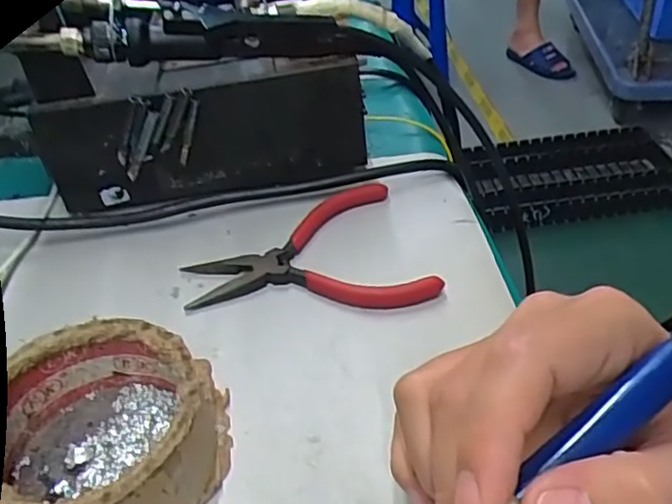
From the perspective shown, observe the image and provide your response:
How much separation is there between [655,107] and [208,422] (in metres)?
1.696

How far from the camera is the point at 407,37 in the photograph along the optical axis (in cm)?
39.7

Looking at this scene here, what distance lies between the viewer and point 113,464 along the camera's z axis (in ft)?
0.809

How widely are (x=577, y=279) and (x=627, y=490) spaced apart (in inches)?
22.64

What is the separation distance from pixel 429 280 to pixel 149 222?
0.524 ft

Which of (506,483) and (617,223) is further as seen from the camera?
(617,223)

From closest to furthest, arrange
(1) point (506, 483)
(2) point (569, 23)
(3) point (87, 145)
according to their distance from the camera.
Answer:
(1) point (506, 483), (3) point (87, 145), (2) point (569, 23)

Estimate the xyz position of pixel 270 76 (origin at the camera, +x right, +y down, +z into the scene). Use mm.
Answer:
(-35, -95, 348)

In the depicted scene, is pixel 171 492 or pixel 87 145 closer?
pixel 171 492

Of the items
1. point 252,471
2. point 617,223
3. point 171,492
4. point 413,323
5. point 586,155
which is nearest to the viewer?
point 171,492

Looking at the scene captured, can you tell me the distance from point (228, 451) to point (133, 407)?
0.047 meters

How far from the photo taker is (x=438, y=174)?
0.390 meters

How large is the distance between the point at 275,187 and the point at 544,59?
1796mm

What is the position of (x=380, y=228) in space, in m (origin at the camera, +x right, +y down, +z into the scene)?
(0.025, -0.013, 0.363)

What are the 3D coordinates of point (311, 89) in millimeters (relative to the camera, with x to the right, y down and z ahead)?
(-14, -89, 355)

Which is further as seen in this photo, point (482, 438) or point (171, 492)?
point (171, 492)

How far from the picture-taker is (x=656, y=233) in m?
0.749

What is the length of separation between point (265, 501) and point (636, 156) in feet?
2.527

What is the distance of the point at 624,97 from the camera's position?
1656 mm

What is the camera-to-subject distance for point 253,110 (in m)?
0.352

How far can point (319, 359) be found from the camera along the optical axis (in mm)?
296

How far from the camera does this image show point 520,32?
2.143 meters

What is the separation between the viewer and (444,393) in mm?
197
